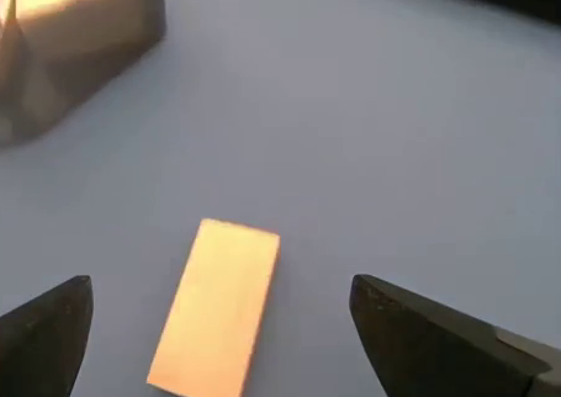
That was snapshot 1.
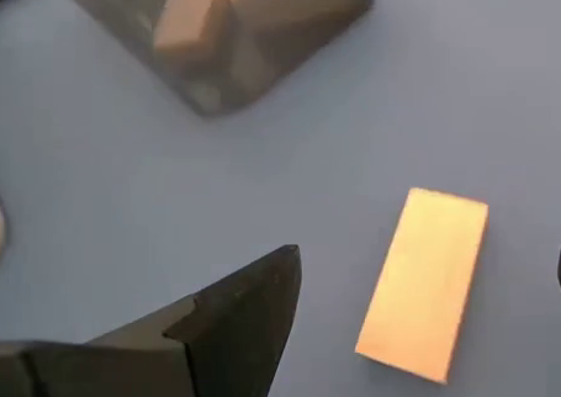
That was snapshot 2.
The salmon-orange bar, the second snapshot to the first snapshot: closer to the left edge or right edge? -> left edge
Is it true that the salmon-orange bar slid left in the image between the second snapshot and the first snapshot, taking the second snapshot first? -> yes
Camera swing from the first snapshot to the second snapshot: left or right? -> left
